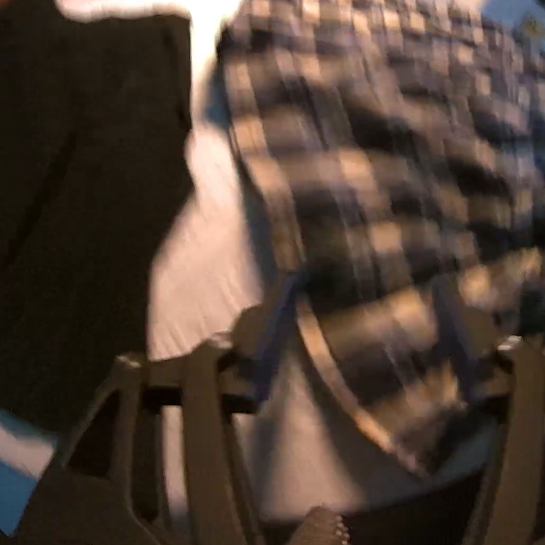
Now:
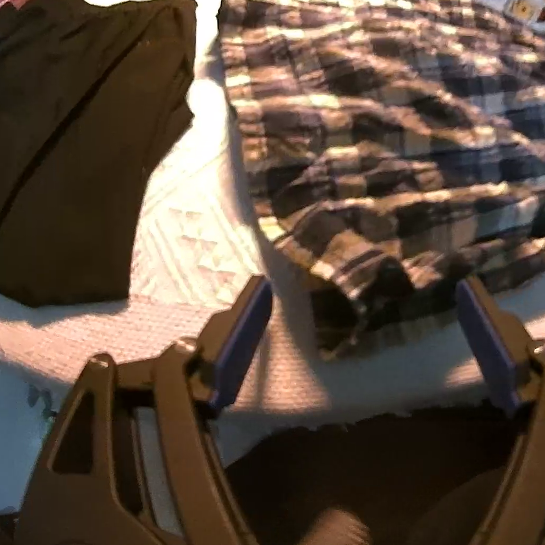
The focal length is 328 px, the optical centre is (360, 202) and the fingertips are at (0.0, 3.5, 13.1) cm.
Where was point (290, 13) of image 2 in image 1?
[302, 37]
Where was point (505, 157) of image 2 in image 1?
[535, 217]
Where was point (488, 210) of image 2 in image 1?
[530, 290]
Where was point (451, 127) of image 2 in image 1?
[486, 185]
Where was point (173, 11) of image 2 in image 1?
[164, 34]
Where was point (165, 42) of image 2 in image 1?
[156, 82]
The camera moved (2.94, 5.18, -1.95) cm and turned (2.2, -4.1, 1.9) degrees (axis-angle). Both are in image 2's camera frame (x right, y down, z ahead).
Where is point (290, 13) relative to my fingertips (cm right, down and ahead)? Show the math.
In image 1: (302, 37)
Lens distortion: too large to triangulate
Depth by eye ~ 22.5 cm
Right of the camera ~ -5.5 cm
Down from the camera ~ -15.0 cm
Offset = (right, down, depth) - fingertips = (-5.5, -15.0, 22.5) - (0.0, 3.5, 13.1) = (-5.5, -18.5, 9.4) cm
Is that point where the fingertips would close? no
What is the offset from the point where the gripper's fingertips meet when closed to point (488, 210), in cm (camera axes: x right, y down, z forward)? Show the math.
In image 1: (530, 290)
Lens distortion: too large to triangulate
Depth by eye ~ 16.0 cm
Right of the camera ~ 6.6 cm
Down from the camera ~ 0.4 cm
Offset = (right, down, depth) - fingertips = (6.6, 0.4, 16.0) - (0.0, 3.5, 13.1) = (6.6, -3.1, 2.9) cm
Is that point where the fingertips would close? no
